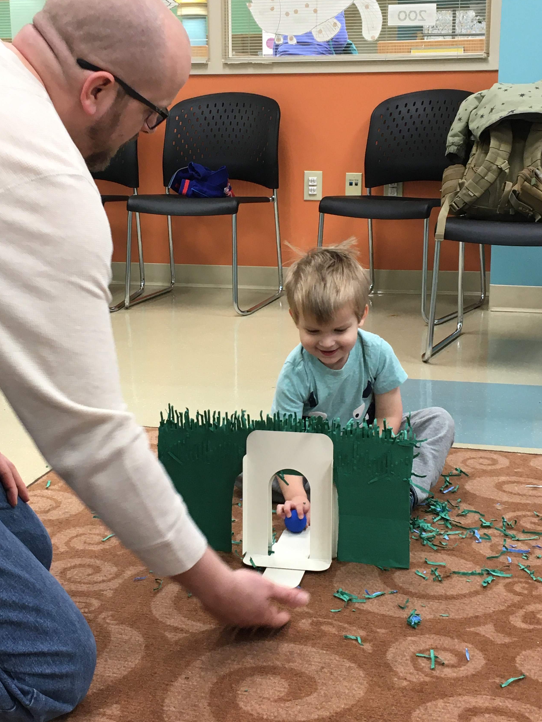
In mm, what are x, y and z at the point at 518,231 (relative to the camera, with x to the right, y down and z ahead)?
(777, -409, 2651)

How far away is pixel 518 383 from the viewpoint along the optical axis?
101 inches

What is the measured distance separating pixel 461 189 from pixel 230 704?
2233 mm

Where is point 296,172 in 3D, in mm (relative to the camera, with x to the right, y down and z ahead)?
(120, -904, 4002)

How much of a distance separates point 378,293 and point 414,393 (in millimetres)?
1643

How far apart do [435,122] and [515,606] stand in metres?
2.68

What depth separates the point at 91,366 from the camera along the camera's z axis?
79 cm

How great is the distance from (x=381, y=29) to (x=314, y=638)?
3.23 meters

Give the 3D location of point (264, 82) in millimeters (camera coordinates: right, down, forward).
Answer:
(-30, -1326, 3970)

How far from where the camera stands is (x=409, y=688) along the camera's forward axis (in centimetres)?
110

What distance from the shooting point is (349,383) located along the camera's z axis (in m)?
1.68

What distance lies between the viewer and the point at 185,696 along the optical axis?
108cm

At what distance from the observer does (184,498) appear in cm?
147

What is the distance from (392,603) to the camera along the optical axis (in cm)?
132

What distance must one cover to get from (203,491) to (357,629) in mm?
369

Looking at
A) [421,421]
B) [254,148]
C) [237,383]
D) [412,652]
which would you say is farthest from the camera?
[254,148]

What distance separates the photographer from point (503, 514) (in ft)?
5.34

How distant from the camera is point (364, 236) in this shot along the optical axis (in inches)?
157

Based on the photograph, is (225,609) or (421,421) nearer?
(225,609)

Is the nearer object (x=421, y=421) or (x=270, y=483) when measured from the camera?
(x=270, y=483)

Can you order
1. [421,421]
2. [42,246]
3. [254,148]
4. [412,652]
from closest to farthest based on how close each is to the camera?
[42,246]
[412,652]
[421,421]
[254,148]

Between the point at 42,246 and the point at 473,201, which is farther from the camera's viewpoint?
the point at 473,201

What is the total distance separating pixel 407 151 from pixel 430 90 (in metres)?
0.28
